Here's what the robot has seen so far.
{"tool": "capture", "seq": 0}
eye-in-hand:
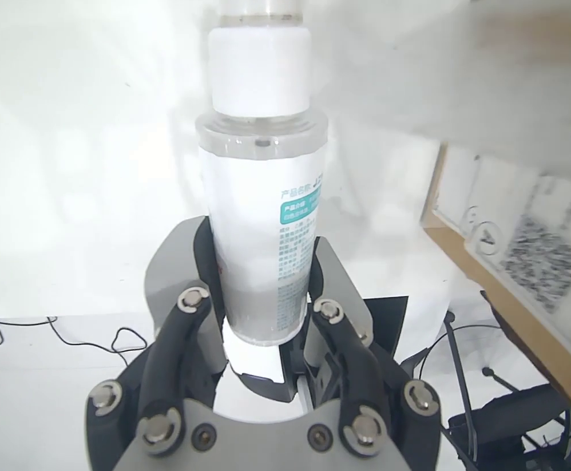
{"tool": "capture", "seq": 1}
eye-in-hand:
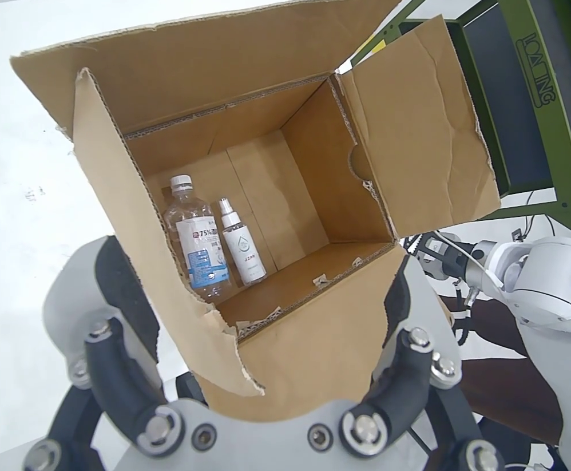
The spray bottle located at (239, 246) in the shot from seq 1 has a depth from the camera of 41.6 centimeters.
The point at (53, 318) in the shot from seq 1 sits 7.5 centimeters from the camera.
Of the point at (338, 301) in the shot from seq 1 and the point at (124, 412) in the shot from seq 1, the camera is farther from the point at (338, 301) in the shot from seq 1.
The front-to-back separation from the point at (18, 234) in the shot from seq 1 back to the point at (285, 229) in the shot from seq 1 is 16.1 centimeters.
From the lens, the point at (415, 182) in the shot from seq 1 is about 35.0 centimeters away.
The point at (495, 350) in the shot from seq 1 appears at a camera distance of 162.1 centimeters.
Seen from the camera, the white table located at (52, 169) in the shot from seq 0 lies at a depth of 13.3 centimeters.
